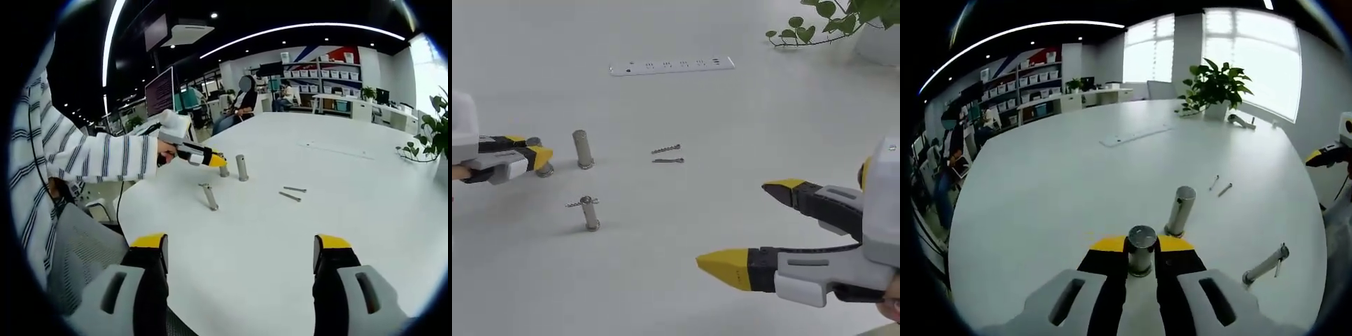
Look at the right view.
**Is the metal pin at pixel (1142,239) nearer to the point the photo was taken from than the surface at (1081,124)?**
yes

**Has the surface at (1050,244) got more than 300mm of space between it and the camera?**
no

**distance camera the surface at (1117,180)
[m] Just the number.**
0.258

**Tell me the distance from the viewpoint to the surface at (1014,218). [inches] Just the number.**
6.8

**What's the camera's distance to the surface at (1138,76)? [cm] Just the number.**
344.1

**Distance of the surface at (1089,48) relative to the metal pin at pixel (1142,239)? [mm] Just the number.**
6278

